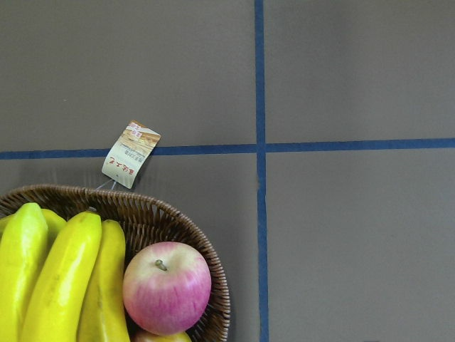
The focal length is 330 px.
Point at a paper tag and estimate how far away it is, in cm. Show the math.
Pixel: (130, 151)
Edge pixels: (114, 180), (145, 127)
Size in pixels = sqrt((145 - 114)**2 + (180 - 127)**2) = 61 px
Physical size ~ 7.2 cm
Depth = focal length * physical size / size in pixels = 330 * 7.2 / 61 = 39.0 cm
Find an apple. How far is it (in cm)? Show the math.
Pixel: (166, 278)
Edge pixels: (123, 288), (210, 288)
Size in pixels = 210 - 123 = 87 px
Physical size ~ 7.9 cm
Depth = focal length * physical size / size in pixels = 330 * 7.9 / 87 = 30.0 cm
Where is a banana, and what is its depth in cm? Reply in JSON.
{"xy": [59, 291], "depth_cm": 27.3}
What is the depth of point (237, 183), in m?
0.371
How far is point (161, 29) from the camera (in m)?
0.395
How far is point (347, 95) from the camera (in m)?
0.361
